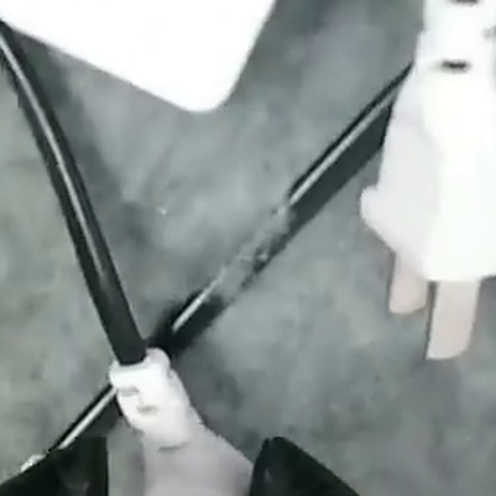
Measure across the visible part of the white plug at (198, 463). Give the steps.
True size ≈ 1.7 cm
Opposite edges: (146, 477), (242, 453)
Size in the image = √((242 − 146)² + (477 − 453)²) = 99 px
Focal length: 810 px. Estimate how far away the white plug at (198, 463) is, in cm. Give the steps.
Depth = focal length × true size / size in the image = 810 × 1.7 / 99 = 13.9 cm
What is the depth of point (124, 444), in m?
0.14
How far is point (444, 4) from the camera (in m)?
0.10
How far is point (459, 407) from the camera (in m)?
0.14
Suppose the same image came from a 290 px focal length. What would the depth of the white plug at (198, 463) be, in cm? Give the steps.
Depth = focal length × true size / size in the image = 290 × 1.7 / 99 = 5.0 cm
